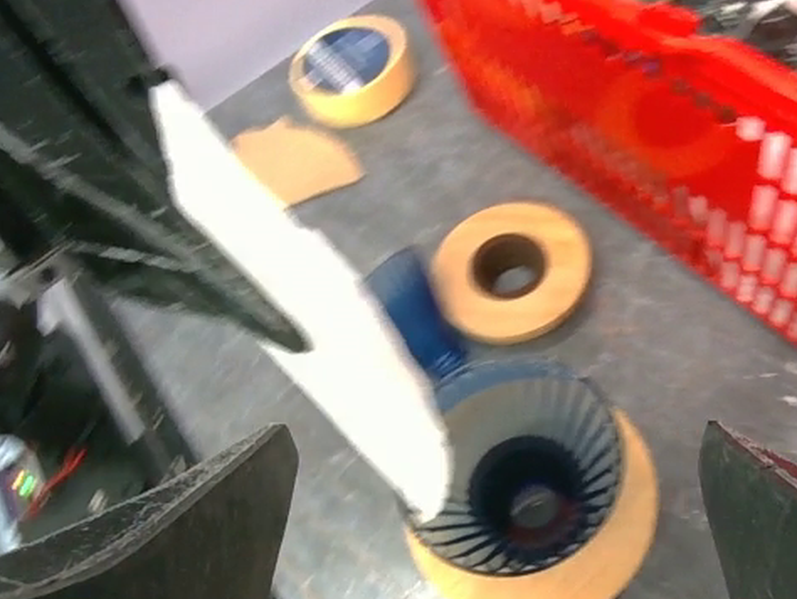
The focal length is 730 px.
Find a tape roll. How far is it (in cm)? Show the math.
Location: (352, 68)
Edge pixels: (292, 87), (411, 57)
Size in the image = sqrt((411 - 292)**2 + (87 - 57)**2) = 123 px
Physical size ~ 11.4 cm
Depth = focal length * physical size / size in the image = 730 * 11.4 / 123 = 67.7 cm
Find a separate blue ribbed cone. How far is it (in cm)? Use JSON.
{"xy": [530, 421], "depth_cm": 34.8}
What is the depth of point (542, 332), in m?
0.526
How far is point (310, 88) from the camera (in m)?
0.669
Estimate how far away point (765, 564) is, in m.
0.113
